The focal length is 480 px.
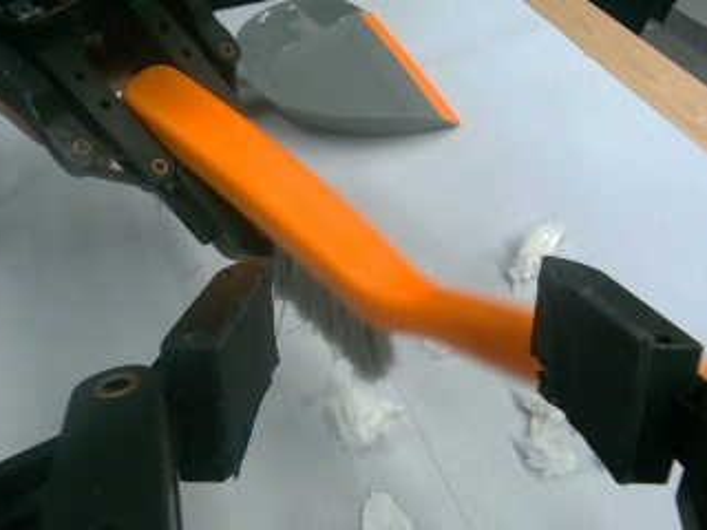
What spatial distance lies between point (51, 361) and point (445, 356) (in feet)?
0.71

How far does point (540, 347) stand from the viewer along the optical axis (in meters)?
0.10

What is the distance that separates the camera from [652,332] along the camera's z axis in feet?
0.23

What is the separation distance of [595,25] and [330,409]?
48.1 centimetres

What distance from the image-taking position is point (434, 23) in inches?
17.77

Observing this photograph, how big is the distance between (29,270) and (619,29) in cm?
56.7

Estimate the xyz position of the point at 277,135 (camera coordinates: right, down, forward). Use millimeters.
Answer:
(-58, -99, 367)

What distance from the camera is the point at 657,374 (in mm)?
68

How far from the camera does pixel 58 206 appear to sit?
325 mm

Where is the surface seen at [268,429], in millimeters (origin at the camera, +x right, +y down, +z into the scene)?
(-43, 83, 244)

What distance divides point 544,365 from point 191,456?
0.223 feet

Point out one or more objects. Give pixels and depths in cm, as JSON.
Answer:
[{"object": "dustpan", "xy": [336, 67], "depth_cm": 41.2}, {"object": "thin handle", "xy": [469, 321], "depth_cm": 11.5}]

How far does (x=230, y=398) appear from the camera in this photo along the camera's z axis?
7.3 centimetres

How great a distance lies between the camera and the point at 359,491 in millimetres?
227

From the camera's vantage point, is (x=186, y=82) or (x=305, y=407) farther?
(x=305, y=407)

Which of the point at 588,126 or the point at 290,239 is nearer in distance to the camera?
the point at 290,239

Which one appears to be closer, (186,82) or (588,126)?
(186,82)

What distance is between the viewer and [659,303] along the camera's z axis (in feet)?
0.93
